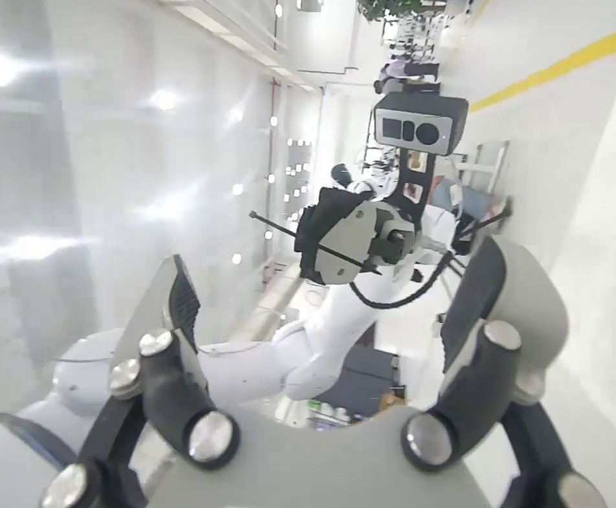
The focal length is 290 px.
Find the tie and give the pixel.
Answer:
[274, 226]

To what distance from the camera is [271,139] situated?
785.8cm

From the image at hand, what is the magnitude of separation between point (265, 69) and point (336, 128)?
2336 mm

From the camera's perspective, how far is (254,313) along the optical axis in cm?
808.0

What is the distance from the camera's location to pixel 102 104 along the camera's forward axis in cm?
424.4

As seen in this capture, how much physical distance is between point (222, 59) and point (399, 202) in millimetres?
7256

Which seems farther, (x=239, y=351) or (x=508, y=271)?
(x=239, y=351)

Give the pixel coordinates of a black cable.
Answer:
(393,305)

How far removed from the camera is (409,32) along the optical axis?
5.304m

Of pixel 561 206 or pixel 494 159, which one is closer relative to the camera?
pixel 561 206

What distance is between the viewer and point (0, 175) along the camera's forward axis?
138.51 inches

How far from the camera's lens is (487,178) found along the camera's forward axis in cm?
247.3

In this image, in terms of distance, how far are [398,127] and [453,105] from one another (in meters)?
0.042

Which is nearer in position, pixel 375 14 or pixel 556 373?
pixel 556 373

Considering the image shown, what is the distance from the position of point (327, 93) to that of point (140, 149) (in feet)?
15.123

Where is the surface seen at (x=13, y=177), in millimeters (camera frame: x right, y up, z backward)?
(-3512, 933, -3619)

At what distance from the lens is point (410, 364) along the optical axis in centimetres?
465.0

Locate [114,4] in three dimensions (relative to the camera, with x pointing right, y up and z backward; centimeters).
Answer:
(-282.7, 366.2, -414.6)

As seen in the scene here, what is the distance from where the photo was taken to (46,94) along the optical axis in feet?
12.192
